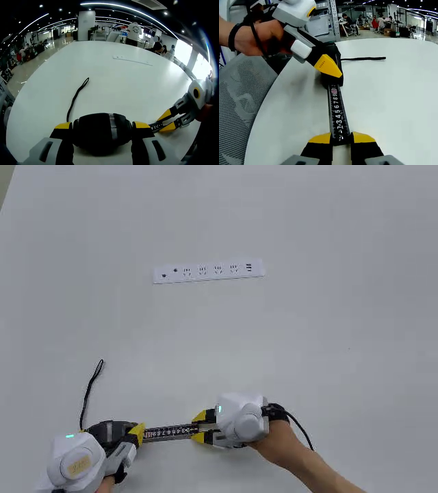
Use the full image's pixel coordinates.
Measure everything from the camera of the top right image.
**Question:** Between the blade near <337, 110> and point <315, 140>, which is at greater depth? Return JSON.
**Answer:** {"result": "blade near <337, 110>"}

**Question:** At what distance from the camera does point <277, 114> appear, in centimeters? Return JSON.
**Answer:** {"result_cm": 18.0}

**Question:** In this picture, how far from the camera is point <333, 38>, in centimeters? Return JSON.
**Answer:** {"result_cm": 97.8}

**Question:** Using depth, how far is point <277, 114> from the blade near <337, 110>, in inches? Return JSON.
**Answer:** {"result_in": 5.0}

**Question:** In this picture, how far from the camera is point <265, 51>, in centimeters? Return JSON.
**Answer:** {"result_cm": 16.0}

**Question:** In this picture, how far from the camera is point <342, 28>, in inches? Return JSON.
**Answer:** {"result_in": 151.7}

